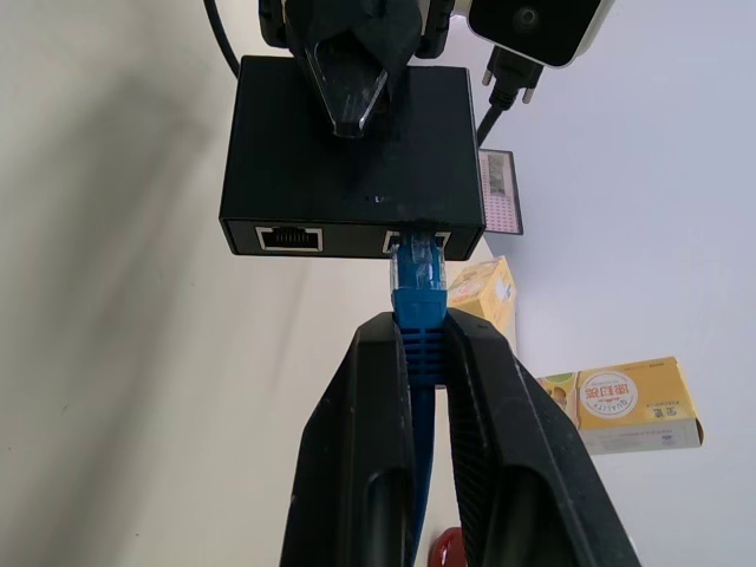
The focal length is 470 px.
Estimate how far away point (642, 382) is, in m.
0.436
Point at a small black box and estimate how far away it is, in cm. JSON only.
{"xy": [308, 191], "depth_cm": 10.5}
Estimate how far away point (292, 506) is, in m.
0.061
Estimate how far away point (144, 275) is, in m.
0.196
